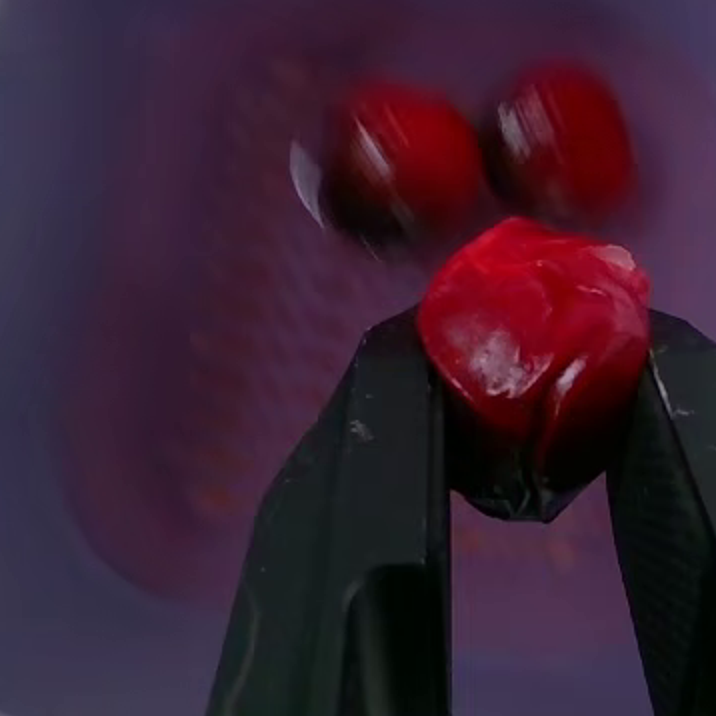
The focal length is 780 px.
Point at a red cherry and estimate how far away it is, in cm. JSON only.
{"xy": [559, 151], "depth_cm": 16.5}
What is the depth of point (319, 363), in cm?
17.8
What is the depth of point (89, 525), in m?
0.168
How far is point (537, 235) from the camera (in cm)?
8.1
